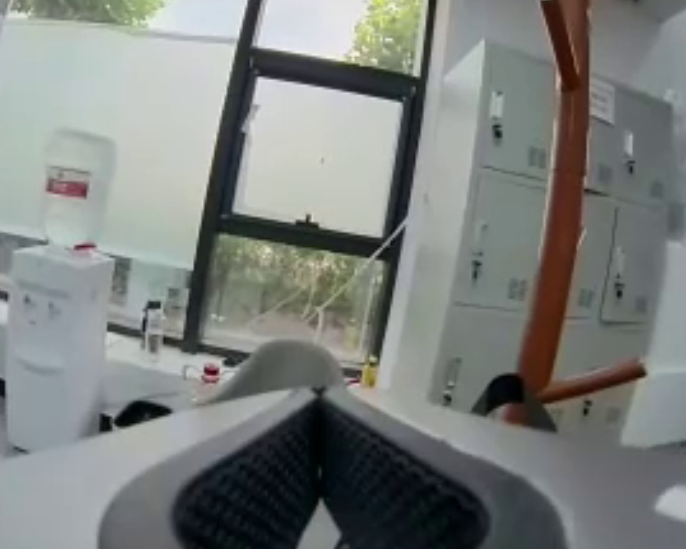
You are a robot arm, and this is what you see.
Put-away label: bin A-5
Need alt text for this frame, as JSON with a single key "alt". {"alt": "Tilted view of a room with a water dispenser by a window, grey lockers and an orange-brown wooden post"}
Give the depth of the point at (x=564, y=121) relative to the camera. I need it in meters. ~0.30 meters.
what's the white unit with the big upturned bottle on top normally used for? Dispensing drinking water
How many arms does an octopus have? An octopus has eight arms.
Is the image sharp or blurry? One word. Blurry
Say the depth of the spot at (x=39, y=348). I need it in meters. ~1.19 meters.
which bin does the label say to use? Bin A-5
